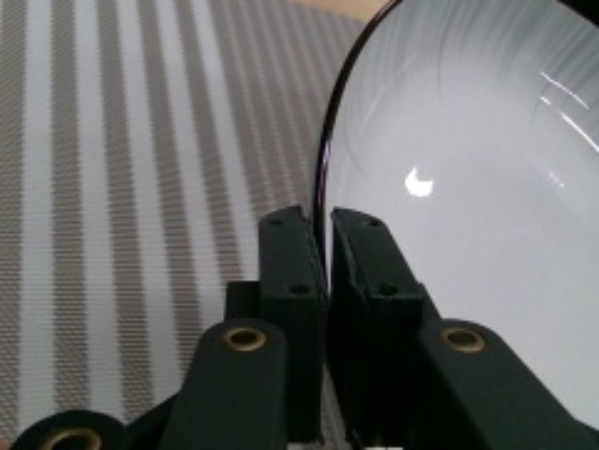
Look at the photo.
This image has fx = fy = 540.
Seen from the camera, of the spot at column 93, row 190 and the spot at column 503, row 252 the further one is the spot at column 93, row 190.
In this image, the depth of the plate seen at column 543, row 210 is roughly eighteen centimetres.
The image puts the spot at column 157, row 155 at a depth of twenty-five centimetres.
